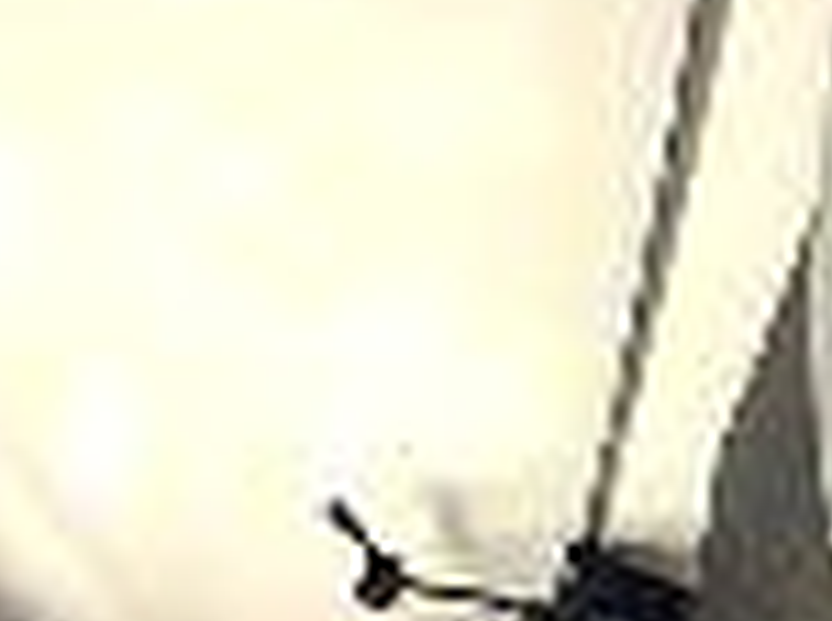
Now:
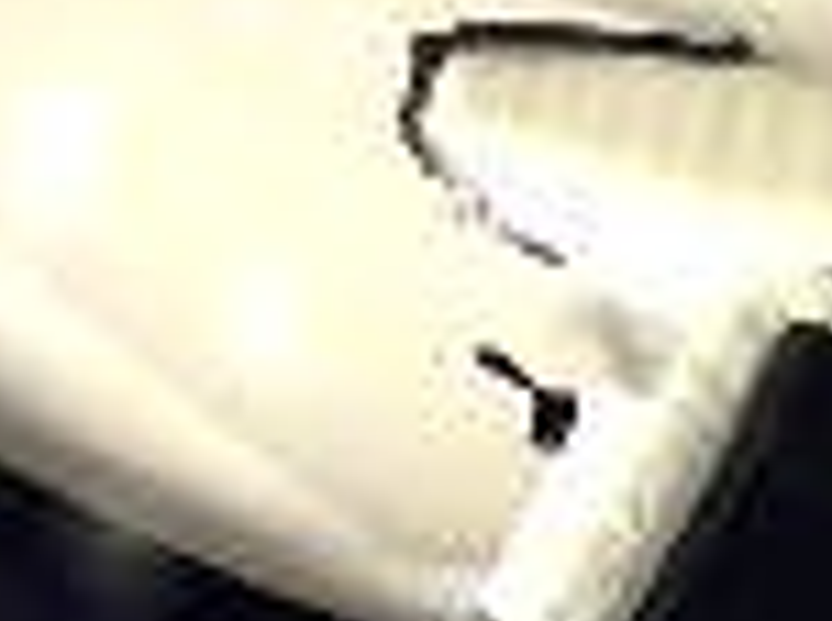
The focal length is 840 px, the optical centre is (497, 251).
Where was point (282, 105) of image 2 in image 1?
[212, 257]
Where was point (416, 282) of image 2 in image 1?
[279, 429]
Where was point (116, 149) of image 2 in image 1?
[48, 255]
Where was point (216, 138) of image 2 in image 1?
[143, 270]
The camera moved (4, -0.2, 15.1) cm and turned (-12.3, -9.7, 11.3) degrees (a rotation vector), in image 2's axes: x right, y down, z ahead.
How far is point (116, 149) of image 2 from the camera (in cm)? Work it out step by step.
In image 1: (48, 255)
Lens distortion: too large to triangulate
Depth ~ 100.5 cm
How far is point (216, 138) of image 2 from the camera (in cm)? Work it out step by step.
In image 1: (143, 270)
Lens distortion: too large to triangulate
Depth ~ 95.6 cm
